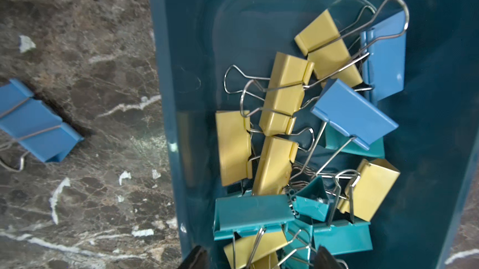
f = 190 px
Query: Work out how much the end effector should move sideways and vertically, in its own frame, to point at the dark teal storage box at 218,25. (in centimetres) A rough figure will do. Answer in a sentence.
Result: To line the gripper up with the dark teal storage box at 218,25 in its own frame, it should move 3 centimetres to the left and 10 centimetres up.
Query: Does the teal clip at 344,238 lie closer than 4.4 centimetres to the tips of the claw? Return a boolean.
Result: false
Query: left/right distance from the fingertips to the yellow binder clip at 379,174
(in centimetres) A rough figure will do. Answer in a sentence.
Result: The left-right offset of the yellow binder clip at 379,174 with respect to the end effector is 9 centimetres to the right.
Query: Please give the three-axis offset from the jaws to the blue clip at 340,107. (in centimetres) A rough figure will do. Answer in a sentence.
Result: Seen from the gripper's frame, the fingertips reach the blue clip at 340,107 by moving 6 centimetres to the right, 6 centimetres up and 6 centimetres forward.
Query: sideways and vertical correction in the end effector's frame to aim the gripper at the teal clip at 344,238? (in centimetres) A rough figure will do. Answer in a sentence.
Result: The in-plane displacement from the gripper axis to the teal clip at 344,238 amounts to 7 centimetres to the right and 5 centimetres down.
